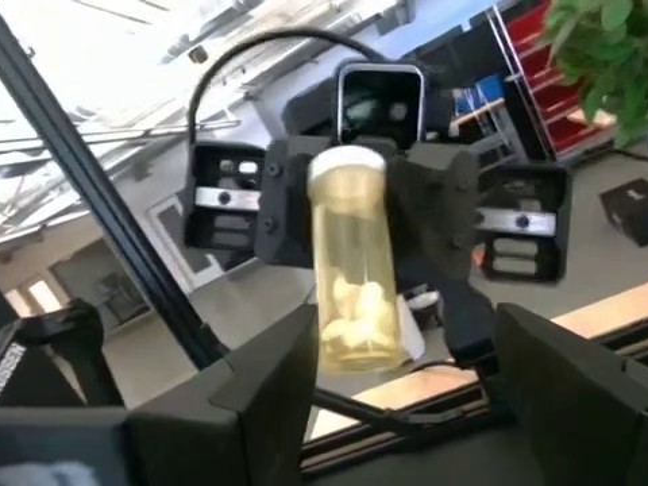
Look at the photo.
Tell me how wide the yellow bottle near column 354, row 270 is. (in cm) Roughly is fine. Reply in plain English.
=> A grasp on the yellow bottle near column 354, row 270 requires a jaw opening of about 2cm.
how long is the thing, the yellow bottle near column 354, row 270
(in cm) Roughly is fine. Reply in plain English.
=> In real life, the yellow bottle near column 354, row 270 is about 7cm long.
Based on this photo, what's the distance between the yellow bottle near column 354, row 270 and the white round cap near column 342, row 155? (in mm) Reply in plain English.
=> As the crow flies, the yellow bottle near column 354, row 270 to the white round cap near column 342, row 155 is 37mm.
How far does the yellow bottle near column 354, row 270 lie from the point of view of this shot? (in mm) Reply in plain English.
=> From the viewpoint of this photo, the yellow bottle near column 354, row 270 is 121mm away.
